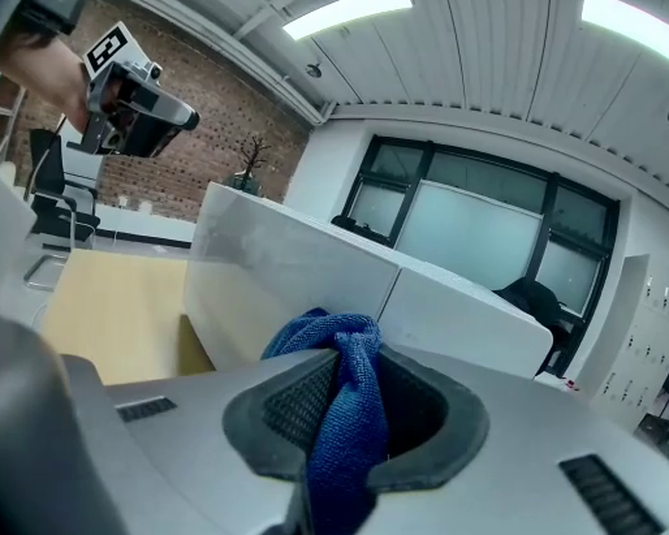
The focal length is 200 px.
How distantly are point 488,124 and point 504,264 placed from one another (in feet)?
5.626

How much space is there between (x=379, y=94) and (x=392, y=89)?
260mm

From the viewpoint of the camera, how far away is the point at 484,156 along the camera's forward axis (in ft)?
6.330

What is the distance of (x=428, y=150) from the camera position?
2338 mm

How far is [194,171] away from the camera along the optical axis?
87.20 inches

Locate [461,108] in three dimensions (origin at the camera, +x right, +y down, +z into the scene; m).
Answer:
(1.518, -1.949, 1.679)

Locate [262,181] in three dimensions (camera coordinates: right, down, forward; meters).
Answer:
(-1.212, -1.385, 3.018)

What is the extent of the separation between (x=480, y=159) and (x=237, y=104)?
3454mm

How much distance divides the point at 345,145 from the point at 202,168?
212.3 centimetres

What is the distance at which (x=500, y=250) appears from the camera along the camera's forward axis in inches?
74.61

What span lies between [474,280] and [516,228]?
84.0cm

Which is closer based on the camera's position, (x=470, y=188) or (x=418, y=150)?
(x=470, y=188)

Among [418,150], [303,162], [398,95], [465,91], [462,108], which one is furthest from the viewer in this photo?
[303,162]

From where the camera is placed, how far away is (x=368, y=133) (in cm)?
268.3

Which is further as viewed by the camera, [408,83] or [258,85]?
[258,85]

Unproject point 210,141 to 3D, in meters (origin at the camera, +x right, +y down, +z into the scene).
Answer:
(-1.717, -1.636, 2.161)

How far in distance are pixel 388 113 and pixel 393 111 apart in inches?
3.33

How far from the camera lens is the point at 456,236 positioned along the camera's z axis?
87.09 inches

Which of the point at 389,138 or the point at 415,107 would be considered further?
the point at 389,138

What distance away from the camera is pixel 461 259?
2.175 metres

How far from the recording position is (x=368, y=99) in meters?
2.312

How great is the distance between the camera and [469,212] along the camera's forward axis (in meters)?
2.112

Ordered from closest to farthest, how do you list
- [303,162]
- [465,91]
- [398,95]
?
1. [465,91]
2. [398,95]
3. [303,162]
